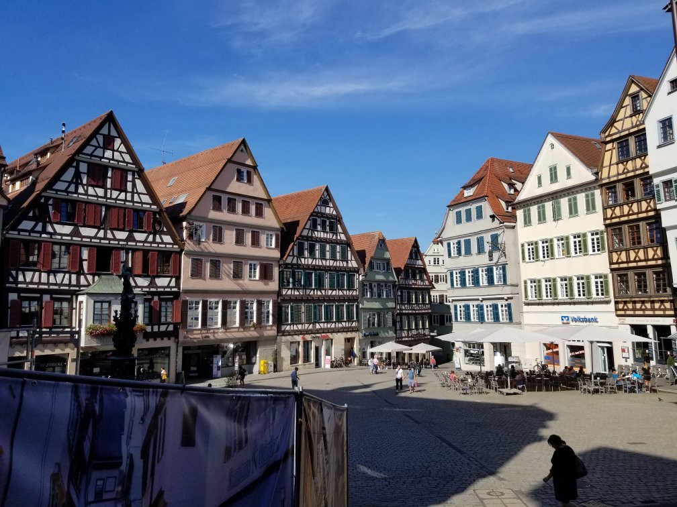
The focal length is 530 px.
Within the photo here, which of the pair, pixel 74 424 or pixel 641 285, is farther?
pixel 641 285

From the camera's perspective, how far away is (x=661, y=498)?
33.4ft

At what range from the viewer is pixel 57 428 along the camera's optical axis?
297 centimetres

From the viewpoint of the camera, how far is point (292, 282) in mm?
43188

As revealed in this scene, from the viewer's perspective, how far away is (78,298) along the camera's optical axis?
97.5ft

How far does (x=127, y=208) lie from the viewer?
32.2 m

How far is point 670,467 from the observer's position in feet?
40.6

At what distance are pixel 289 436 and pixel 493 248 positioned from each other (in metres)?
38.7

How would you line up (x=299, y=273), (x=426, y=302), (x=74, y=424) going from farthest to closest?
(x=426, y=302) → (x=299, y=273) → (x=74, y=424)

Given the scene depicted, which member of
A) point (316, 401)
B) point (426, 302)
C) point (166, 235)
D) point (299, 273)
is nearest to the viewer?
point (316, 401)

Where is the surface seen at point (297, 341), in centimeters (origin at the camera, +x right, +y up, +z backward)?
(-331, -720, -4319)

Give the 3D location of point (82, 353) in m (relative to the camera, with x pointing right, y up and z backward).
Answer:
(-14.26, -5.60, -29.55)

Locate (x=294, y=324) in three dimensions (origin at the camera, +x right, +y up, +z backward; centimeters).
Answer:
(-356, -574, -4291)

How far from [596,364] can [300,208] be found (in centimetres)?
2623

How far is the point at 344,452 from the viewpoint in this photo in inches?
295

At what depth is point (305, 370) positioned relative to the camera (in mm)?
43062

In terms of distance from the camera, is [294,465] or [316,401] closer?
[294,465]

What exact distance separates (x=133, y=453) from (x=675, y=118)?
31.8 m

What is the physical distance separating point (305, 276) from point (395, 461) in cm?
3108

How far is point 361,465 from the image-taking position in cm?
1341

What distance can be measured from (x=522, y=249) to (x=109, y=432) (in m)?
39.2

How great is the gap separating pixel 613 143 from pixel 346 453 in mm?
31266

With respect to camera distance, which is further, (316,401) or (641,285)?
(641,285)
